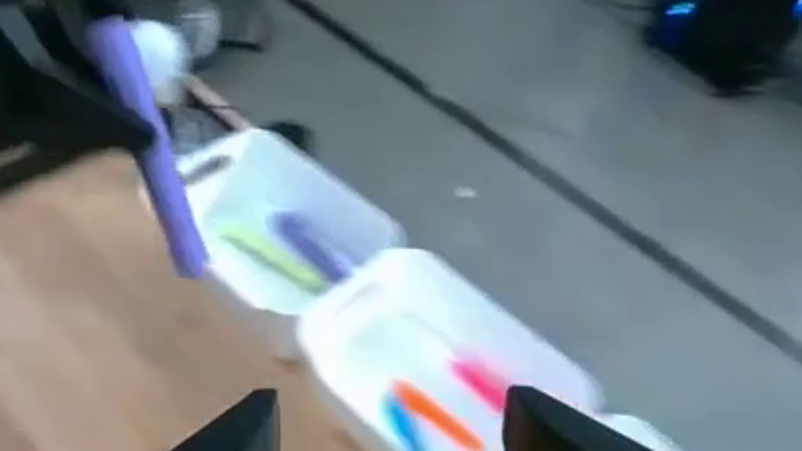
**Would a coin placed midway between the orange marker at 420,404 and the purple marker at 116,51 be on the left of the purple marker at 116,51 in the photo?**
no

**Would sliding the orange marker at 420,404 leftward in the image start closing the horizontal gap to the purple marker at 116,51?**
yes

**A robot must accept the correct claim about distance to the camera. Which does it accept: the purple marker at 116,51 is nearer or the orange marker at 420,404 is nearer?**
the purple marker is nearer

